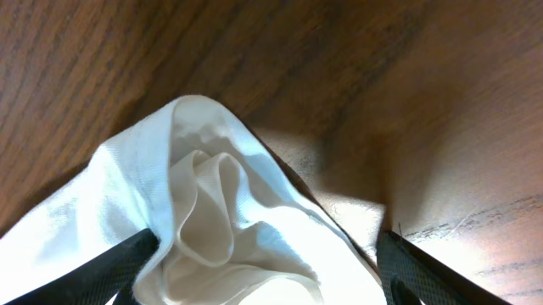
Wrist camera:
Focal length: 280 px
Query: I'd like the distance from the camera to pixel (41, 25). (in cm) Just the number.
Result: 8.5
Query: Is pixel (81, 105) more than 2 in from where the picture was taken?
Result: yes
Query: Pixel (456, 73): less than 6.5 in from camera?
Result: yes
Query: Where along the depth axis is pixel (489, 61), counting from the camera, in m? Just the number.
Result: 0.065
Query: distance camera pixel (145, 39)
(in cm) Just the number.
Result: 8.0
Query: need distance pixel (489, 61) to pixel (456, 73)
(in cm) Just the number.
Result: 0.7
